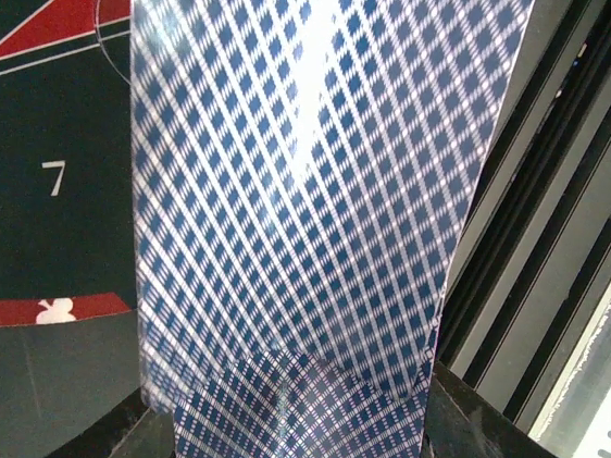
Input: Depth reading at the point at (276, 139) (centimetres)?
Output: 6.9 centimeters
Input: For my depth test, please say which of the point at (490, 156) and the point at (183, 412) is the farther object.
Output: The point at (490, 156)
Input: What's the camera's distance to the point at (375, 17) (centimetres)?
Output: 6.4 centimeters
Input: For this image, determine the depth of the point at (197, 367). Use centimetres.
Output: 7.7 centimeters
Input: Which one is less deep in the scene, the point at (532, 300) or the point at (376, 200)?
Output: The point at (376, 200)
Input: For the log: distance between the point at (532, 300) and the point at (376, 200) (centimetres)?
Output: 17.5 centimeters
